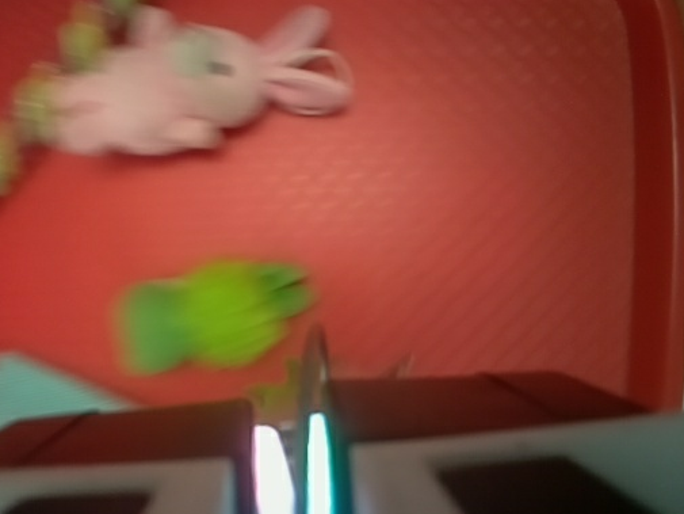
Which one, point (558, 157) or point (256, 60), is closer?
point (256, 60)

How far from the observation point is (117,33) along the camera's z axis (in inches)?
6.86

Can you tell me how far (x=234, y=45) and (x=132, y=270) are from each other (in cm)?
10.4

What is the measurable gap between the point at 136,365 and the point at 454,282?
0.447ft

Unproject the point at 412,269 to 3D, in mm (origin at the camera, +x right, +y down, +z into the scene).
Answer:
(30, 5, 196)

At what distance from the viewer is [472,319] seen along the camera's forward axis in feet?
0.650

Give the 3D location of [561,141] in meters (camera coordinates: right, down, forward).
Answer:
(0.092, -0.048, 0.195)

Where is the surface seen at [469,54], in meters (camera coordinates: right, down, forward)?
(0.053, -0.084, 0.192)

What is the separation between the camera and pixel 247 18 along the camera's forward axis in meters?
0.187

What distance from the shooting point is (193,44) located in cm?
14.9

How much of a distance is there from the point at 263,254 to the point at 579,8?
17.0cm

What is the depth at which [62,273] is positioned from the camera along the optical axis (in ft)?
0.624

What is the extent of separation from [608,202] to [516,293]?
5.5 centimetres

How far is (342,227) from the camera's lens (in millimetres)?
194

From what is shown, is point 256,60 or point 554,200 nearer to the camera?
point 256,60

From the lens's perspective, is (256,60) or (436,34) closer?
(256,60)

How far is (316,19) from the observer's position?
0.564 ft

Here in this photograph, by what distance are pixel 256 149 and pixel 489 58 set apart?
0.104m

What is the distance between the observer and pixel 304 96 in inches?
6.98

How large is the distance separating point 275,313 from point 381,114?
0.308 ft

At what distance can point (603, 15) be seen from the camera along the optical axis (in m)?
0.193
